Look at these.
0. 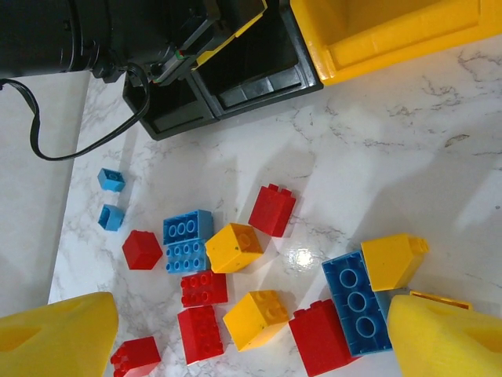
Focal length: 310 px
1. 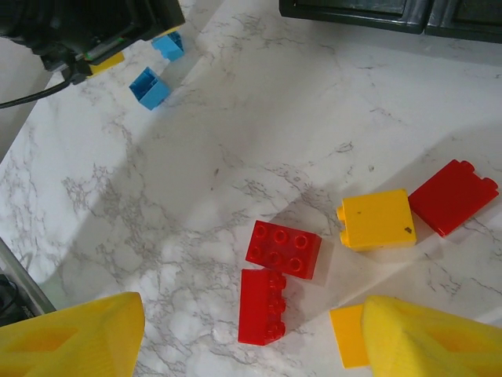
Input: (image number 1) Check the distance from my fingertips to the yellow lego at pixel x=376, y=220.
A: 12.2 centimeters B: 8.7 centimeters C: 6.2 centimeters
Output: A
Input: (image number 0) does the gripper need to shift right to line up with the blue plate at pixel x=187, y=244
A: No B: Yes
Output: A
